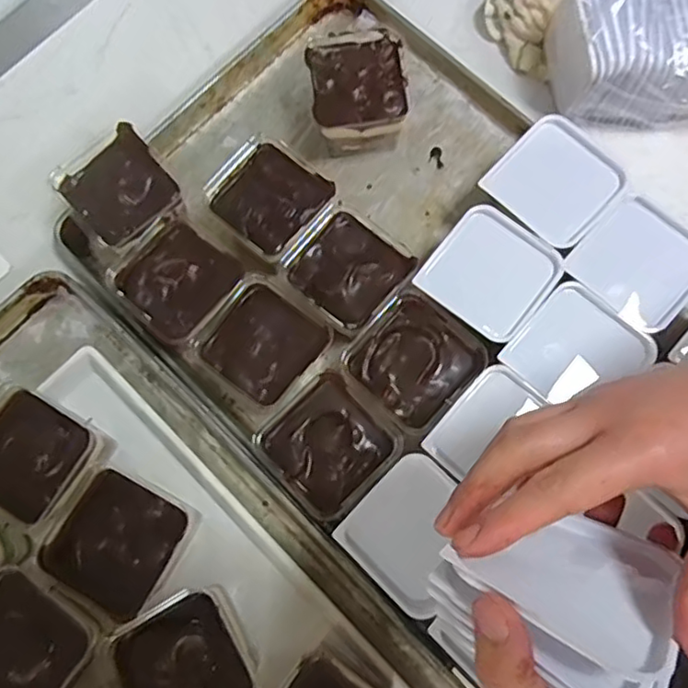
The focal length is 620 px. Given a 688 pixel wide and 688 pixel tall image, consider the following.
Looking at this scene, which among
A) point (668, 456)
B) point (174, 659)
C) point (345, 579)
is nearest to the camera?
point (668, 456)

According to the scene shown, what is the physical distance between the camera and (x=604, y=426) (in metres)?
0.272

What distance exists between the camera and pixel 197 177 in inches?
24.47

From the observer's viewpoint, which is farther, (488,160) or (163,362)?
(488,160)

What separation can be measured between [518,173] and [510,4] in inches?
8.71

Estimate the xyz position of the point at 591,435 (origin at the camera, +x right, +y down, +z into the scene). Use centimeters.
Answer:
(10.9, 4.0, 27.2)

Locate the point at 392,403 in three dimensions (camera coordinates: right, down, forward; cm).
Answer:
(4.0, 4.9, 50.8)

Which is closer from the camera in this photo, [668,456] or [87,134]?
[668,456]

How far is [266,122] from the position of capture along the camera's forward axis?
0.628 m

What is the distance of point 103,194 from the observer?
0.554 metres

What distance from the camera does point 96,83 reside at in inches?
25.68

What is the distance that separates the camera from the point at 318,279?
1.759 ft

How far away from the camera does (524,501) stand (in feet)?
0.859

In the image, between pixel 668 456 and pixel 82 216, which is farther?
pixel 82 216

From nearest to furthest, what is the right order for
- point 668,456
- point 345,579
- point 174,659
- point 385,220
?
1. point 668,456
2. point 174,659
3. point 345,579
4. point 385,220

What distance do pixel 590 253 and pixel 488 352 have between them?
0.122 metres

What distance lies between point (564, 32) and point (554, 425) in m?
0.473

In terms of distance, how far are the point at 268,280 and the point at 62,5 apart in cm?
47.2

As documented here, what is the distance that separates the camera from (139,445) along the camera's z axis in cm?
54.5

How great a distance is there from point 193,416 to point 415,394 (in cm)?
19.5

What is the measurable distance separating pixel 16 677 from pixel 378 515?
0.279 metres

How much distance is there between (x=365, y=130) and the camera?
567mm

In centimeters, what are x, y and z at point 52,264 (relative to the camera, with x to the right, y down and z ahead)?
(-28.9, -7.9, 61.6)
